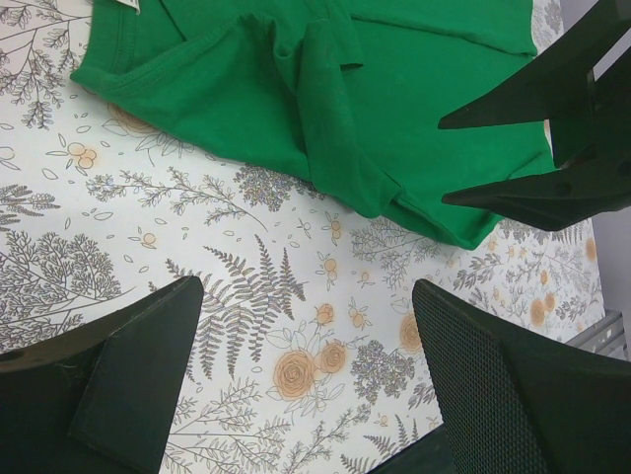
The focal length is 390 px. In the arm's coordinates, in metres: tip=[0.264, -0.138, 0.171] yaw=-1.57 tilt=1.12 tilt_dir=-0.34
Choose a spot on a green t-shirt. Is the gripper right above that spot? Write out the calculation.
Green t-shirt: at (329, 93)
Going straight down, the gripper lands at: (181, 289)
Error right in the picture ~ 0.083 m
Error up in the picture ~ 0.146 m
Picture right, in the arm's axes = (cos(yaw), sin(yaw)) = (cos(-1.57), sin(-1.57)) = (0.001, -1.000)
Picture up, in the arm's axes = (-sin(yaw), cos(yaw)) = (1.000, 0.001)
Move = error right * picture right + error up * picture up = 0.083 * (0.001, -1.000) + 0.146 * (1.000, 0.001) = (0.146, -0.083) m
Target = tip + move = (0.264, -0.138) + (0.146, -0.083) = (0.410, -0.221) m
Distance to move = sqrt(0.146**2 + (-0.083)**2) = 0.168 m
Lined up (within 0.02 m)? 0.168 >= 0.02, so no
